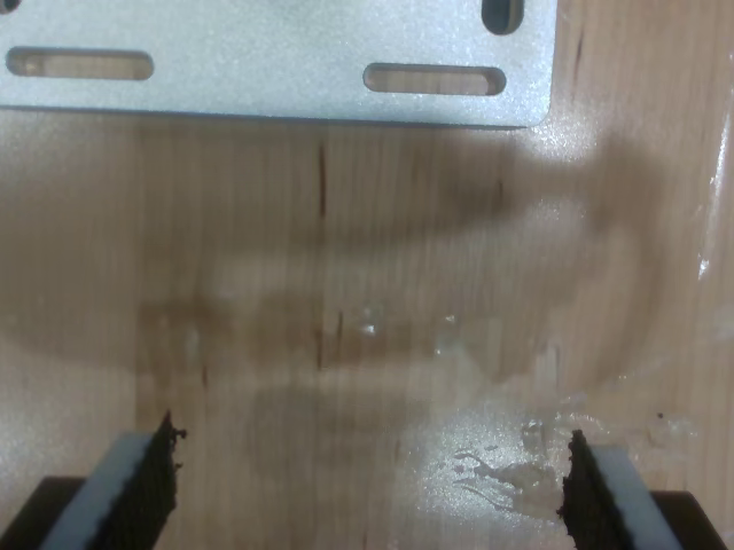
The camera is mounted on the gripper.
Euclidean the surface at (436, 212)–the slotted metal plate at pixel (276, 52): 50 mm
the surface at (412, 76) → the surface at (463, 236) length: 39 mm
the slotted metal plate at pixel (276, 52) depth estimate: 150 mm
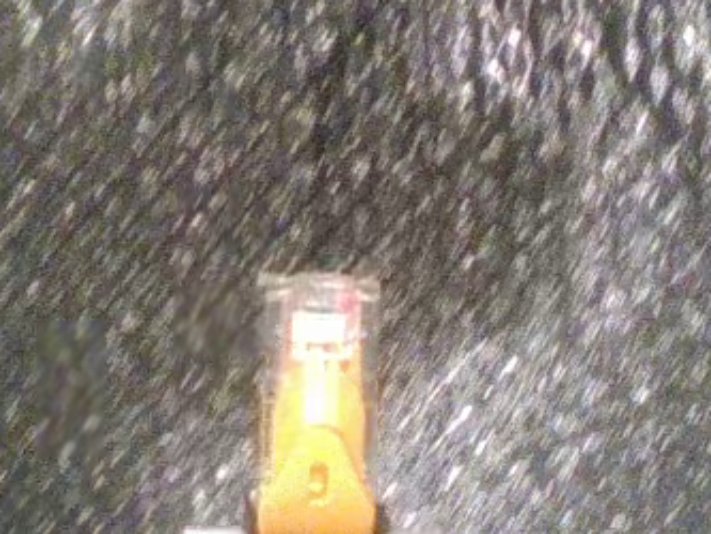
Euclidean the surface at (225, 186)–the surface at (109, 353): 49 mm
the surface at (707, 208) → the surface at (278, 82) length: 105 mm
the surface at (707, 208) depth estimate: 308 mm
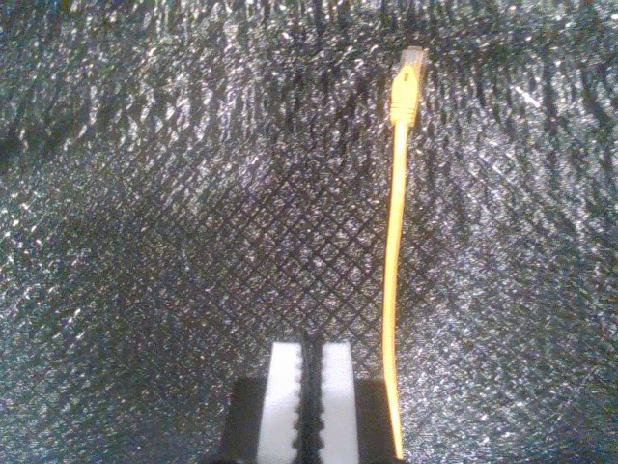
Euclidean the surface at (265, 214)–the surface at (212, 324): 63 mm
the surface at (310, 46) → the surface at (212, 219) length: 98 mm
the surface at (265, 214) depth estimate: 296 mm
